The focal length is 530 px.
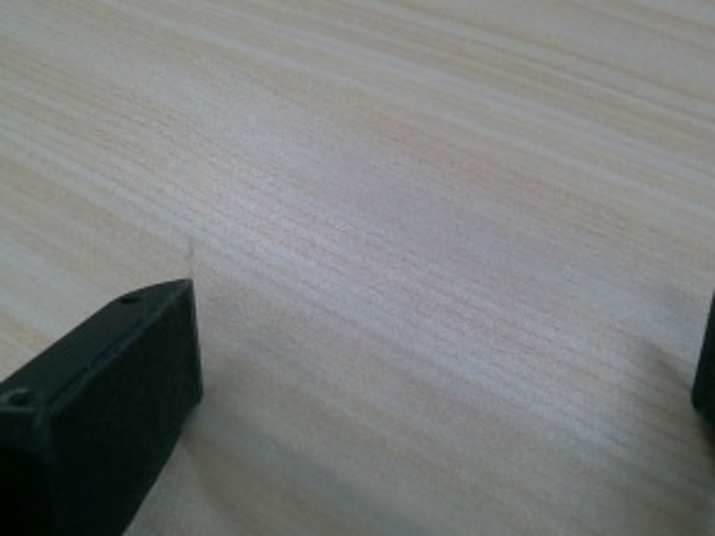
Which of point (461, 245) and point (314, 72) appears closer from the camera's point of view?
point (461, 245)

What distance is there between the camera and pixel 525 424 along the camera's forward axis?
0.10 meters

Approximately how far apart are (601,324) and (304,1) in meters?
0.12

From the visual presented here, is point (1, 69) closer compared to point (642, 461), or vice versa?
point (642, 461)

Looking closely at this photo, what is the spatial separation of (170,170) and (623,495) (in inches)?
4.48

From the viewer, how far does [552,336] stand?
3.99 inches

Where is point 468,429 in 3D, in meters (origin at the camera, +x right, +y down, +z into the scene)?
(0.020, 0.029, 0.095)

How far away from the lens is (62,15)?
0.15 metres

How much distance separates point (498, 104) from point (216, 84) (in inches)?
2.79

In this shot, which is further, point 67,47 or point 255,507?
point 67,47

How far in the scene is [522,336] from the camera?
10.2cm

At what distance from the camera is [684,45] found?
134mm

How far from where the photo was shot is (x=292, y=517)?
0.09m

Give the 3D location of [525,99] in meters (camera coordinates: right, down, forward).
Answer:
(0.042, -0.042, 0.129)

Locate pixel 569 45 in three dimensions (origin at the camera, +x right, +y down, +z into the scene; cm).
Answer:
(5.6, -5.9, 13.6)

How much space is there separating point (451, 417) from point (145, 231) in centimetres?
7.5

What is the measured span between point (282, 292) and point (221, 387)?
22 millimetres

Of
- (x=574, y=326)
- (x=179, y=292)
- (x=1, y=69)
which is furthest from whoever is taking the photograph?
(x=1, y=69)

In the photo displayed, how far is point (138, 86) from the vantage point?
0.14 m

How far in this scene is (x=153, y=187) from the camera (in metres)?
0.12

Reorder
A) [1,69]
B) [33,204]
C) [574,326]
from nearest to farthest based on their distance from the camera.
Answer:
[574,326] < [33,204] < [1,69]

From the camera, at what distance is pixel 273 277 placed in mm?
111

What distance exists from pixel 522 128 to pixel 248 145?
65 millimetres
